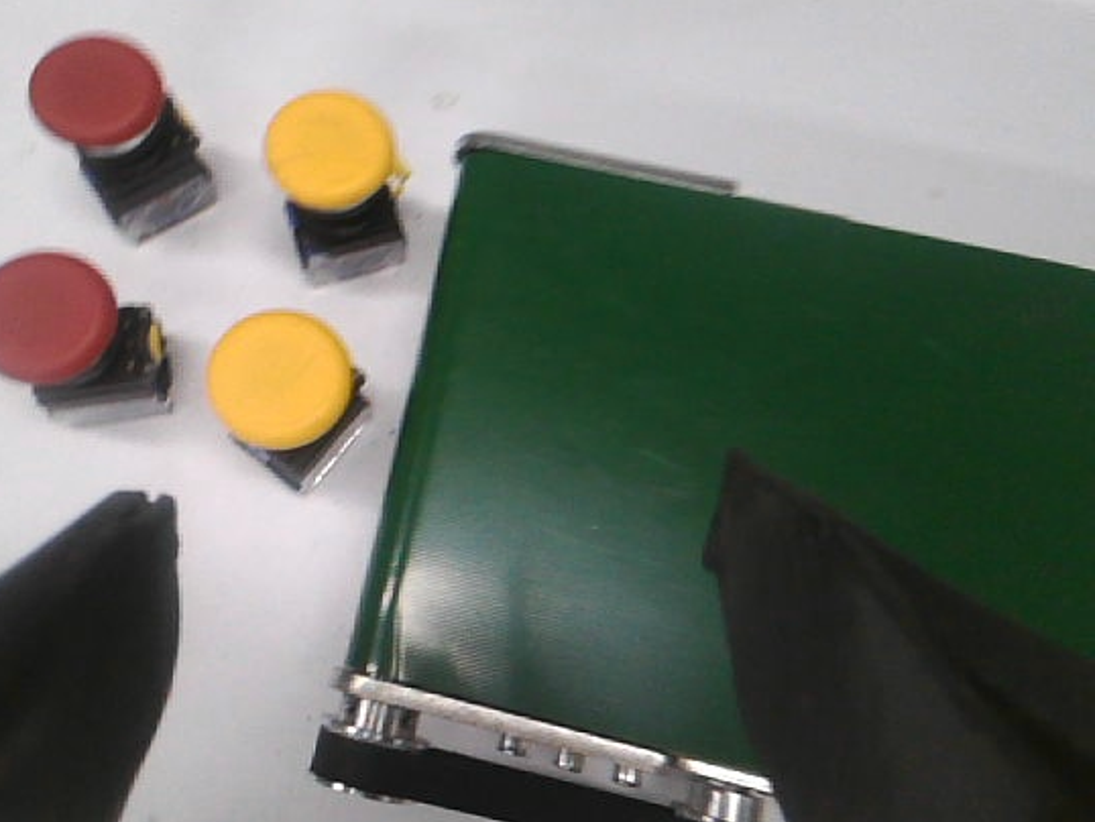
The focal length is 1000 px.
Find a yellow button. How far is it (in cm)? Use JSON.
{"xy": [277, 367], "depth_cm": 26.5}
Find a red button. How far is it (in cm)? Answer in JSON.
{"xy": [43, 314], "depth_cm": 26.9}
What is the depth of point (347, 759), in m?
0.238
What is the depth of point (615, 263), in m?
0.283
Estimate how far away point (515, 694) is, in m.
0.245
